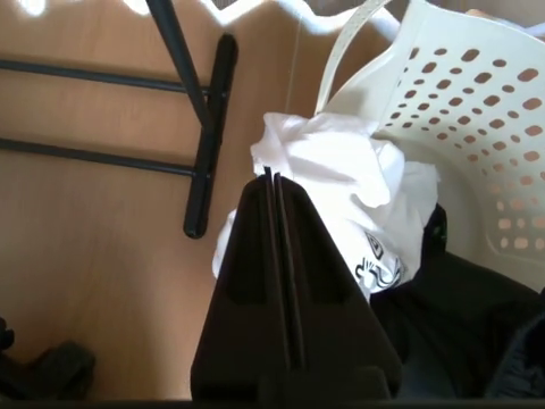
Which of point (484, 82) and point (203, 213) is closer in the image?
point (484, 82)

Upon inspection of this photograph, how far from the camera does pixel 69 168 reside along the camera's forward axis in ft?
2.303

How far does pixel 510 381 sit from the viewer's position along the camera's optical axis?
0.318 m

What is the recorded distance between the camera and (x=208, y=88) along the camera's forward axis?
713 mm

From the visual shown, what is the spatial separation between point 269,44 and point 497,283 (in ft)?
1.950

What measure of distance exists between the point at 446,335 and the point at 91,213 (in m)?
0.625

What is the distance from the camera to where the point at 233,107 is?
0.733 meters

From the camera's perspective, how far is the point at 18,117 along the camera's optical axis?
0.710m

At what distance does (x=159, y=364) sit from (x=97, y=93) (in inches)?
21.53

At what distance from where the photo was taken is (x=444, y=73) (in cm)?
52.0

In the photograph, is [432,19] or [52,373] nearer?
[432,19]

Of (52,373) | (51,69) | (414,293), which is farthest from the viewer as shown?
(51,69)

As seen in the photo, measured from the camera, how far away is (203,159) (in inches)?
27.06

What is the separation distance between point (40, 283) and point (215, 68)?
53.9 cm

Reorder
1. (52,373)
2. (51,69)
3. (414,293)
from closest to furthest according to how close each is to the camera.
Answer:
(414,293)
(52,373)
(51,69)

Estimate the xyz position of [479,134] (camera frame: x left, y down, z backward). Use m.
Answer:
(-0.324, -0.110, -0.597)

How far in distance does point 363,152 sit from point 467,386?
0.226 metres

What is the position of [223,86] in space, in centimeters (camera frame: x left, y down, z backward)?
(9.7, -23.0, -71.3)

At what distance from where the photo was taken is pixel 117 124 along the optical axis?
718mm

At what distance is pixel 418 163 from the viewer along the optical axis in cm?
68.8

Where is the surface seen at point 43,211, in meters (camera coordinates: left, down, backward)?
(0.450, 0.014, -0.688)

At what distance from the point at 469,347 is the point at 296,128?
0.863ft

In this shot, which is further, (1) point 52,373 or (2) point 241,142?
(2) point 241,142
